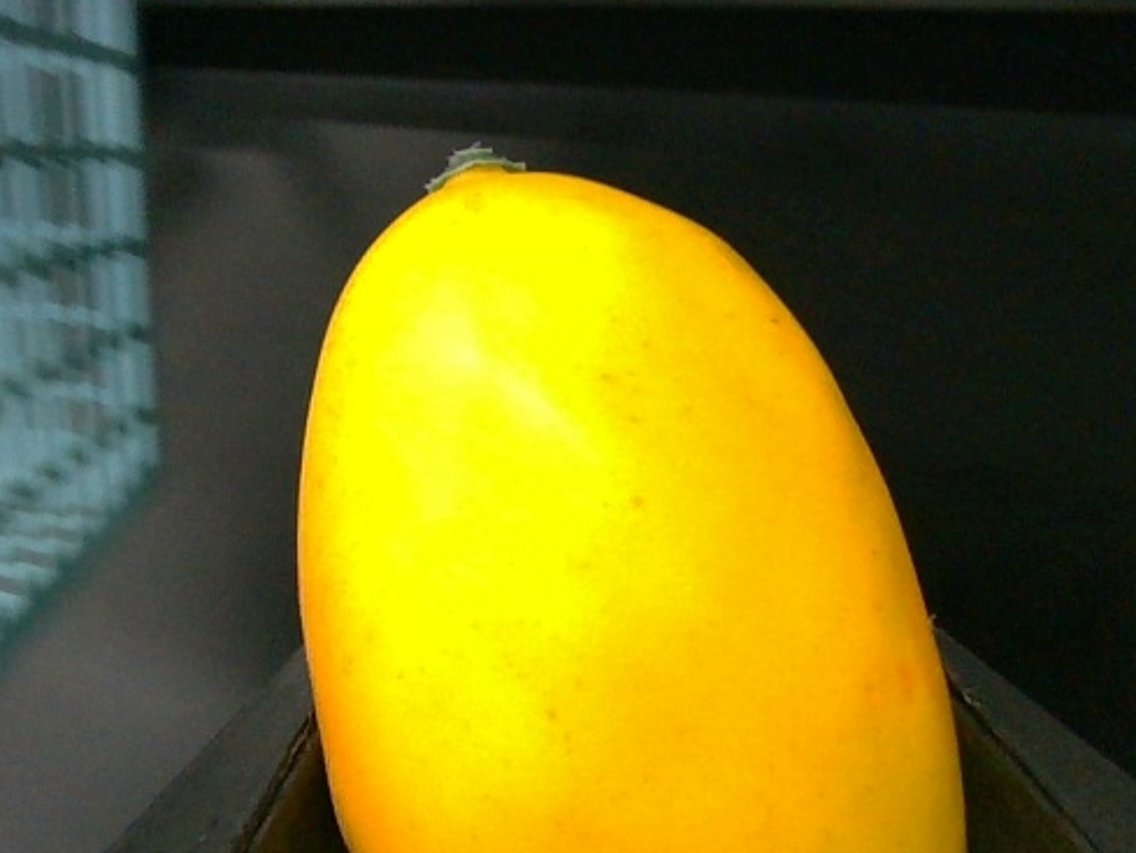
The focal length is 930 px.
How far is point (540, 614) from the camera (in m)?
0.064
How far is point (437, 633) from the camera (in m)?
0.067
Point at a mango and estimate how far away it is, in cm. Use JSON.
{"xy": [630, 556], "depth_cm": 6.4}
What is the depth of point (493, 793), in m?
0.064
